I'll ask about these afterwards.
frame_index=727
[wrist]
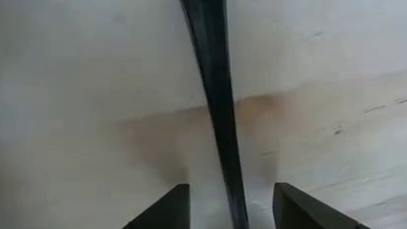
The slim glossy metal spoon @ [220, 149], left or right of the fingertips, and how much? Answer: left: 0.6cm
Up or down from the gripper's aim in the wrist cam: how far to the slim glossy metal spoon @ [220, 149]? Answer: up: 1.7cm
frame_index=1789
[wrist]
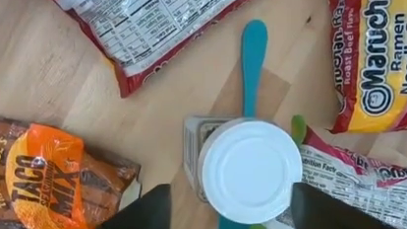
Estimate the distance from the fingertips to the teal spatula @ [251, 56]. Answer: 15.5cm
